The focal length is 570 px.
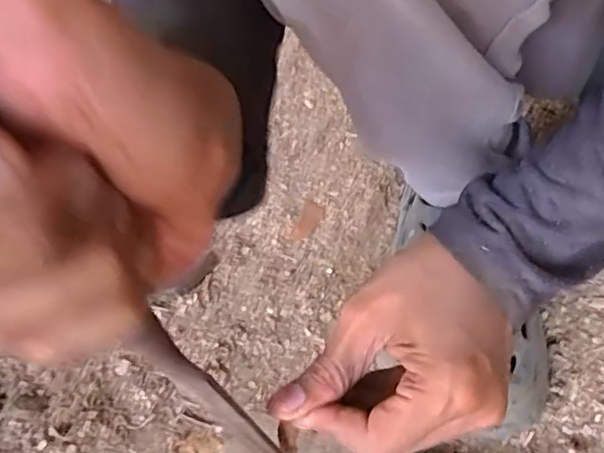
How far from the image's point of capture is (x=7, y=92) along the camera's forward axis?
136 mm

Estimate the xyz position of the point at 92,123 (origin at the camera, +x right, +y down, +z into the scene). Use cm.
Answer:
(-4.5, -2.2, 14.4)

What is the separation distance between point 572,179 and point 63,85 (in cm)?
19.7

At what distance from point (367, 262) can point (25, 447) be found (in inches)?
11.31

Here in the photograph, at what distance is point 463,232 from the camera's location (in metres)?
0.256

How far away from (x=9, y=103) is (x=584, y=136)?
8.53 inches

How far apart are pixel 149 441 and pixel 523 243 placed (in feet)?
0.985

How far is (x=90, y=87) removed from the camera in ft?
0.459

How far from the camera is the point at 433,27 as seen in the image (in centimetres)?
21.2

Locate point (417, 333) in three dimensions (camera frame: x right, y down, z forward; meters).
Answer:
(0.050, 0.046, 0.236)

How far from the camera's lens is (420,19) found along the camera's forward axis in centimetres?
20.7

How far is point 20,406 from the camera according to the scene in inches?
17.45

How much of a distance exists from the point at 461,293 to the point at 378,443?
7.4 centimetres

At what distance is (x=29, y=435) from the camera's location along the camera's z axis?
42.9cm

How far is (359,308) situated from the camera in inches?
10.13

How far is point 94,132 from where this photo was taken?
145mm

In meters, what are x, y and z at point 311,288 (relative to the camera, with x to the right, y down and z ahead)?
(0.011, 0.053, 0.474)
